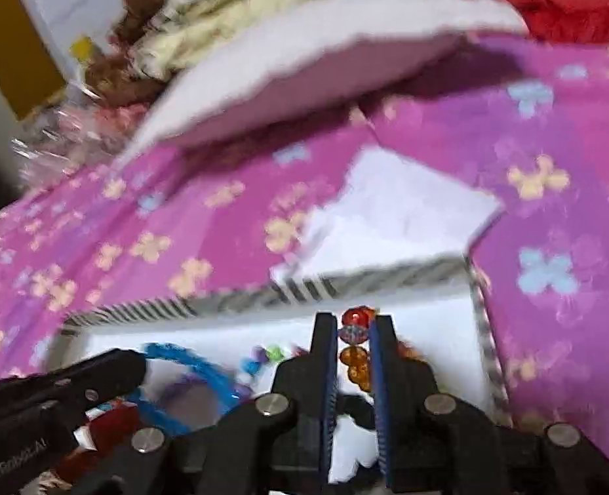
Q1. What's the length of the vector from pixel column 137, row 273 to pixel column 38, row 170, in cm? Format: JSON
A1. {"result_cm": 60.6}

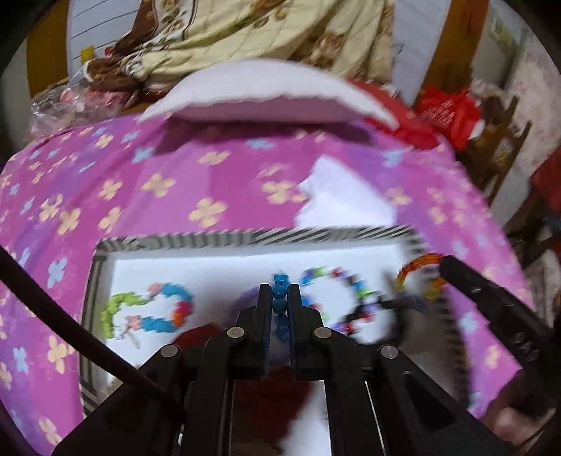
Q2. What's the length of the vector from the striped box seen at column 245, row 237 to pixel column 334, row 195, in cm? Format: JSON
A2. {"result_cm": 13.7}

